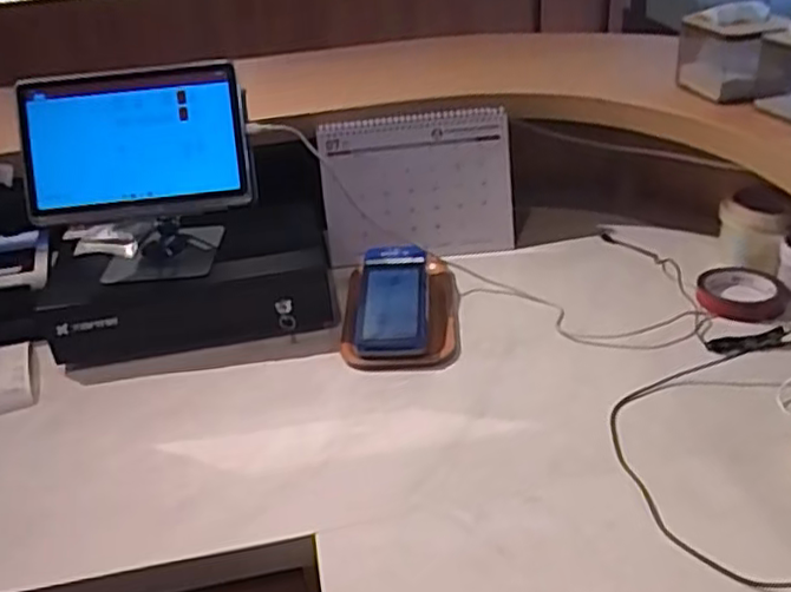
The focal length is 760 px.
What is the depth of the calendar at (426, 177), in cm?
105.3
